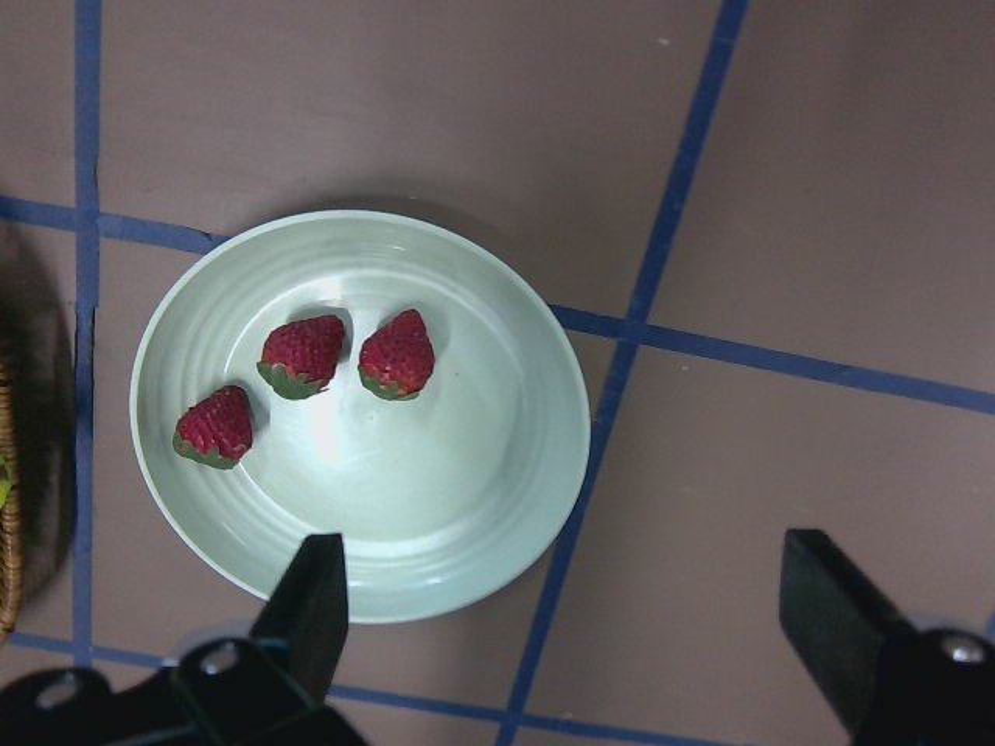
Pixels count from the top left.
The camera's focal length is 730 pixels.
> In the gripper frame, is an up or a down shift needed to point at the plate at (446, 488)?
It's down.
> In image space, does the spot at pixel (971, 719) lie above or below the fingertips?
In the picture, the spot at pixel (971, 719) is below the fingertips.
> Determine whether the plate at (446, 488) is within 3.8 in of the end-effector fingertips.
nope
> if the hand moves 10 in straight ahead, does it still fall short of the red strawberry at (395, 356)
nope
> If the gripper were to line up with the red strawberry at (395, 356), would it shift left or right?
It's left for the red strawberry at (395, 356).
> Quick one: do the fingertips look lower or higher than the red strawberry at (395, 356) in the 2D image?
In the 2D image, the fingertips appear lower than the red strawberry at (395, 356).
